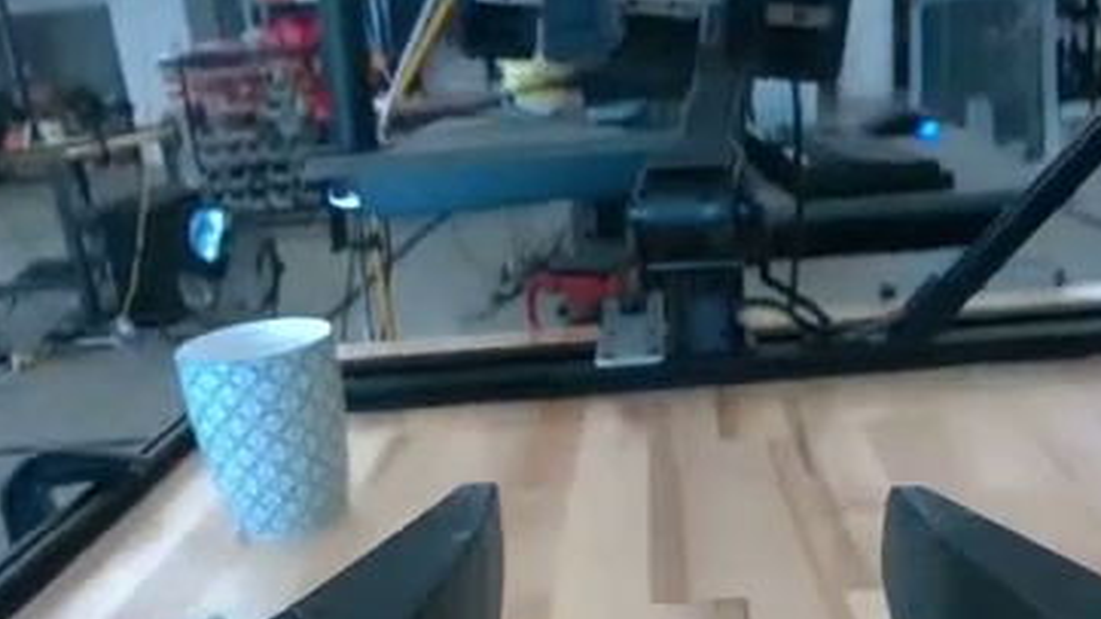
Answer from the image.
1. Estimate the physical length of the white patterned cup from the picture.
~12.5 cm
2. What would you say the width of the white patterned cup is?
~7.5 cm
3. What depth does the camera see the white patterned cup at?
~50.1 cm
